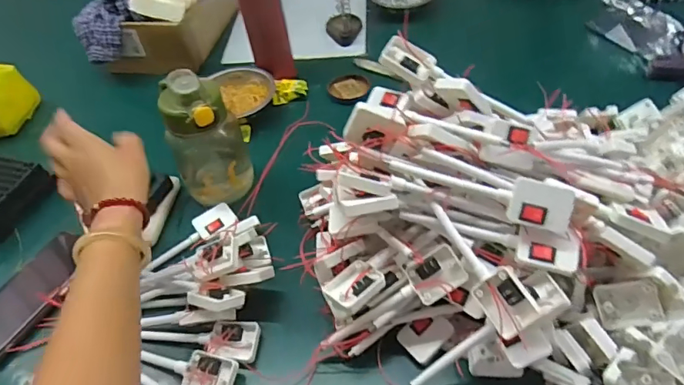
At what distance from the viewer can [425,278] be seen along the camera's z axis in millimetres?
432

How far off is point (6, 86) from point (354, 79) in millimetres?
521

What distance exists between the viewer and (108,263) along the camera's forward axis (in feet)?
1.250

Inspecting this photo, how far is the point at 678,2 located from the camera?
0.809 metres

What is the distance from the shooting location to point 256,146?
2.265ft

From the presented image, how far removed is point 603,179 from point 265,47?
1.680 ft

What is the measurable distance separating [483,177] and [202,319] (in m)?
0.299

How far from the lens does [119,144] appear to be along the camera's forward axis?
18.58 inches

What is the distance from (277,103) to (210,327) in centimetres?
37.4

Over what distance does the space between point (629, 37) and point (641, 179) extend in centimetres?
38.5

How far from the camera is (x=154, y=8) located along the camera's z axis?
29.69 inches

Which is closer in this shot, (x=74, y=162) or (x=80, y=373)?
(x=80, y=373)

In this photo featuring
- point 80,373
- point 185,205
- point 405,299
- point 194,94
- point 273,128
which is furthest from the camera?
point 273,128

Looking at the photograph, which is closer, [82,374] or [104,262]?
[82,374]

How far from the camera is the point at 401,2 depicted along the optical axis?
2.870 feet

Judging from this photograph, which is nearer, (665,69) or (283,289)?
(283,289)

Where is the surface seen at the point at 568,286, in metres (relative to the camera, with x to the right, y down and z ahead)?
(0.208, 0.086, 0.442)

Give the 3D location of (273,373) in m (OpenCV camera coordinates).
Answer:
(-0.067, 0.176, 0.470)

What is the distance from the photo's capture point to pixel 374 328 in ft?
1.432

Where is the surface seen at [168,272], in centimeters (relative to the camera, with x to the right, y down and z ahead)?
(-19.0, 8.8, 52.7)

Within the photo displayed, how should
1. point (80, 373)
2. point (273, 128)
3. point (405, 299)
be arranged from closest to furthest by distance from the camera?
point (80, 373), point (405, 299), point (273, 128)

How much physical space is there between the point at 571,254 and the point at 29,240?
0.621 m

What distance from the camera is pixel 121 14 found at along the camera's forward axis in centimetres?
77.6
